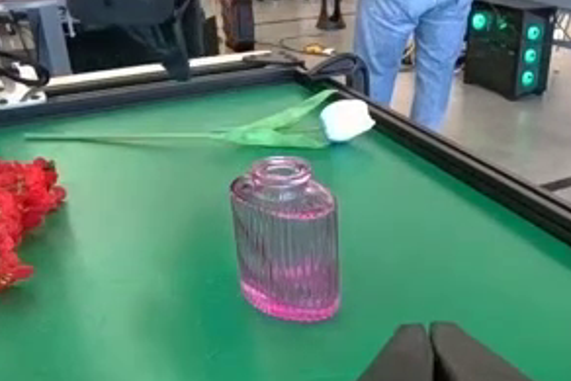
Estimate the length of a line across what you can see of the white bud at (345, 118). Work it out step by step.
Real span ≈ 5.1 cm
Endpoints: (323, 130), (369, 107)
Apparent span = √((369 − 323)² + (130 − 107)²) = 51 px
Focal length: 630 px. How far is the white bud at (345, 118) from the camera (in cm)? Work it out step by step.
Distance = focal length × real span ÷ apparent span = 630 × 5.1 ÷ 51 = 63.0 cm
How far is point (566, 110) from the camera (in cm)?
337.1
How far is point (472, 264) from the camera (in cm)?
41.1
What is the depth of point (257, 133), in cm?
59.7
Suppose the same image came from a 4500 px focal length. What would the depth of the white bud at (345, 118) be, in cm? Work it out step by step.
Distance = focal length × real span ÷ apparent span = 4500 × 5.1 ÷ 51 = 450.0 cm
